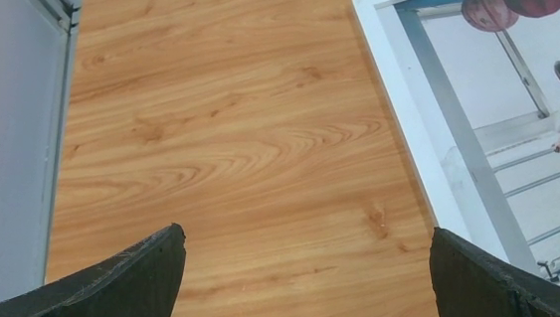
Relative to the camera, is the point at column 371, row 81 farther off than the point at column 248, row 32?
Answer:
No.
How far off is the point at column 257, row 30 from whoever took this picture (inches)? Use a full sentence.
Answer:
The point at column 257, row 30 sits 20.1 inches from the camera.
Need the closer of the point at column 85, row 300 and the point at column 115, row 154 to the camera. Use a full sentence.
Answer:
From the camera's viewpoint, the closer of the point at column 85, row 300 and the point at column 115, row 154 is the point at column 85, row 300.
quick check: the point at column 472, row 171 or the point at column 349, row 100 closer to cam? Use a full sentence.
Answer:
Checking the point at column 472, row 171 against the point at column 349, row 100, the one with less depth is the point at column 472, row 171.
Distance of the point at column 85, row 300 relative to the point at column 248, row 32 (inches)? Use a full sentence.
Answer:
The direct distance between the point at column 248, row 32 and the point at column 85, row 300 works out to 18.2 inches.
